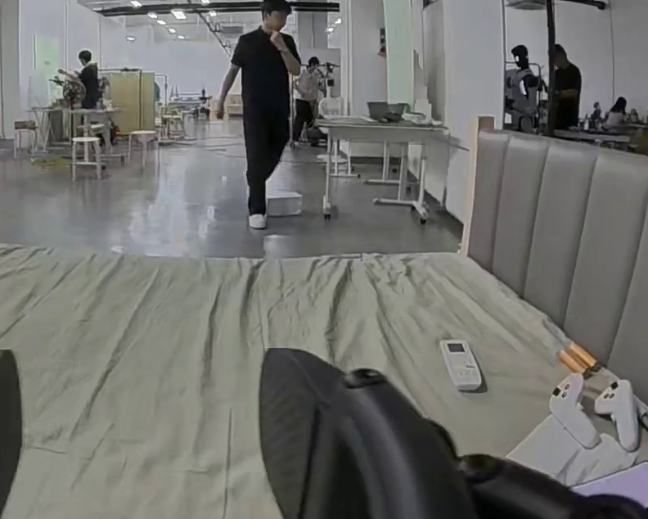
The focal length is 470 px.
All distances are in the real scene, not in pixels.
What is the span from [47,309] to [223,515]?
598mm

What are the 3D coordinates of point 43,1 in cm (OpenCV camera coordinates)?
(-444.9, -429.0, 582.5)

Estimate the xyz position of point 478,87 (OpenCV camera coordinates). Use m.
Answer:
(1.108, -1.068, 2.985)

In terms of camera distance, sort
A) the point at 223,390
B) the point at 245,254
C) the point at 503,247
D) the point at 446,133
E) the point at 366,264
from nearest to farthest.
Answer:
the point at 223,390, the point at 503,247, the point at 366,264, the point at 245,254, the point at 446,133

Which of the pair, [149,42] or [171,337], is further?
[149,42]

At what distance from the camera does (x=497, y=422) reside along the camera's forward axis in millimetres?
662

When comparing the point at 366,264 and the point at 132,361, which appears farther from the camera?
the point at 366,264

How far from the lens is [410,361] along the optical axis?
2.670ft

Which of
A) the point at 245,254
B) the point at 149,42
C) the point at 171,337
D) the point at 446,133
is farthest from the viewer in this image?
the point at 149,42

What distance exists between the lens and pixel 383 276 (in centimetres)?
118.7

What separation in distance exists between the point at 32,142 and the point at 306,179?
4161mm

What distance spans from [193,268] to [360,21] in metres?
5.606

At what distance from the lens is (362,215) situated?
12.328ft

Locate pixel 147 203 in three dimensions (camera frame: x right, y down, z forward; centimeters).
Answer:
(-152.4, -47.3, 382.5)

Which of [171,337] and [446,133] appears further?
[446,133]

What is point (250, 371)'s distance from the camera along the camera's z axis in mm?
743

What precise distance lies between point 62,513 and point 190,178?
478.7cm

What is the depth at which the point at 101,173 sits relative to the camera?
491.6cm

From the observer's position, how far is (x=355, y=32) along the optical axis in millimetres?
5772

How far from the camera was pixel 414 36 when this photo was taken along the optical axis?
12.813 ft

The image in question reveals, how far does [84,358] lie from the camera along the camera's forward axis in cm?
69.1

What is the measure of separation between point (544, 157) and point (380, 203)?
10.622 ft

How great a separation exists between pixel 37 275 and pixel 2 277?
0.279 ft
